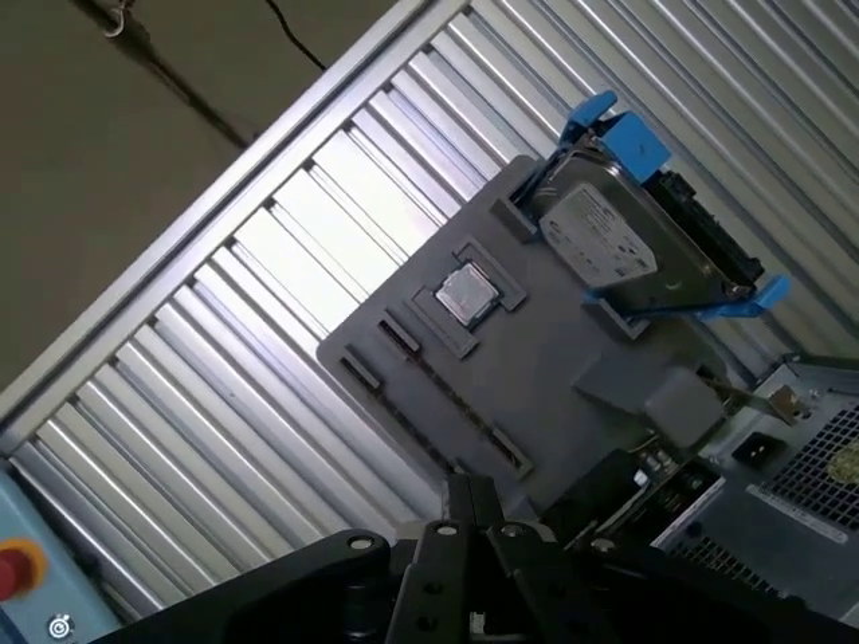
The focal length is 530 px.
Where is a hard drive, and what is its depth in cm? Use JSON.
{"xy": [624, 242], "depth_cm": 26.8}
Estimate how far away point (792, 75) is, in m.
0.378
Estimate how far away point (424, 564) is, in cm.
10.1
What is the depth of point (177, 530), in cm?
37.9
